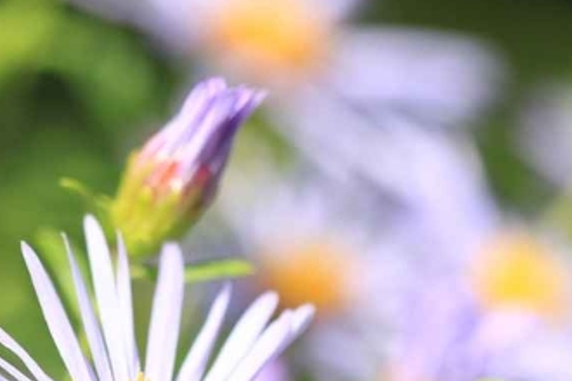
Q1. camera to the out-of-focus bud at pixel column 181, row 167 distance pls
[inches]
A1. The out-of-focus bud at pixel column 181, row 167 sits about 8.6 inches away.

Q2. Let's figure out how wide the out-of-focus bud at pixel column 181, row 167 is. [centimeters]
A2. About 0.6 centimeters.

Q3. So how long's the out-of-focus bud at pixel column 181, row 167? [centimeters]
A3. 1.5 centimeters end to end.

